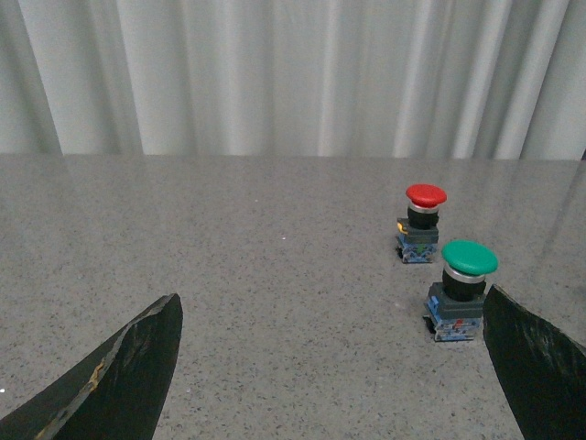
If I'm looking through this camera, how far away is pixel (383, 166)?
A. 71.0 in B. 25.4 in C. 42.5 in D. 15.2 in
B
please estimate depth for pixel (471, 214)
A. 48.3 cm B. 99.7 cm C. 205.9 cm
A
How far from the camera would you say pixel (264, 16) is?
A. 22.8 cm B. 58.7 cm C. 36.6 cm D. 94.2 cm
B
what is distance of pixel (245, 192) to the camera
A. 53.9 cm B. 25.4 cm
A
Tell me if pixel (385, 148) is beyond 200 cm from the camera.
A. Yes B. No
B
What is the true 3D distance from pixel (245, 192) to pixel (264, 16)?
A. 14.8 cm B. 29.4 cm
B
